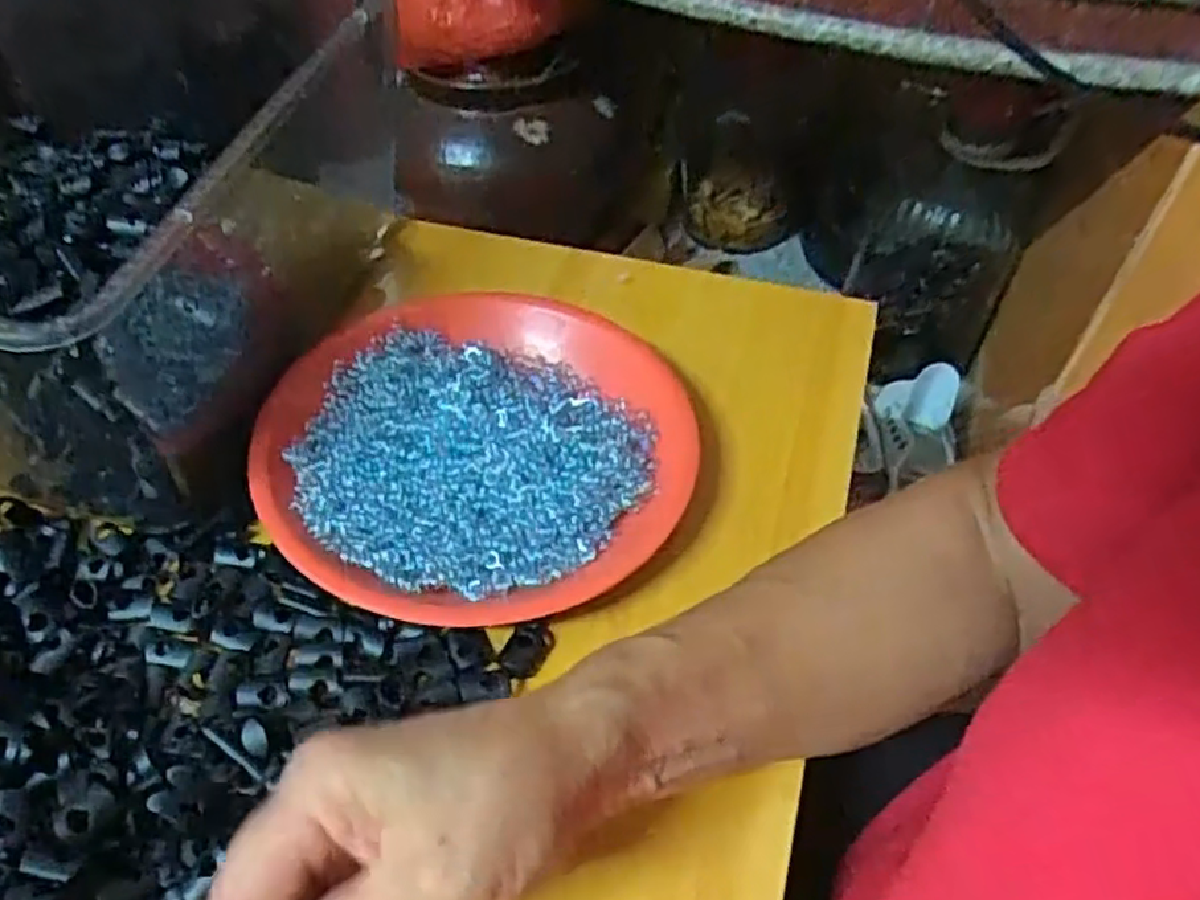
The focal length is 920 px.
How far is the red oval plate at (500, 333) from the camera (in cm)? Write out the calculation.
Edge pixels: (246, 461), (700, 461)
Physical size ≈ 20.2 cm
Size in pixels = 700 - 246 = 454 px
Depth = focal length · physical size / size in pixels = 920 · 20.2 / 454 = 40.9 cm
